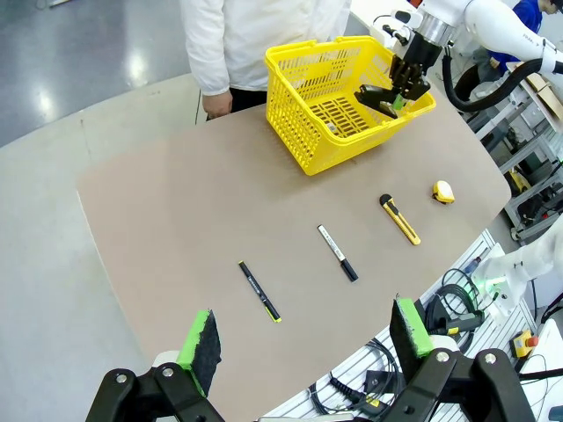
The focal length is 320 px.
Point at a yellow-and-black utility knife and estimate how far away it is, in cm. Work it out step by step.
Pixel: (400, 219)
Edges: (382, 195), (416, 245)
Size in pixels = sqrt((416 - 382)**2 + (245 - 195)**2) = 60 px
Physical size ~ 14.4 cm
Distance from the camera = focal length * physical size / size in pixels = 320 * 14.4 / 60 = 76.8 cm
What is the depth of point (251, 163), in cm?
68.9
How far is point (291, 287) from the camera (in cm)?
60.4
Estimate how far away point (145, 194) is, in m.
0.601
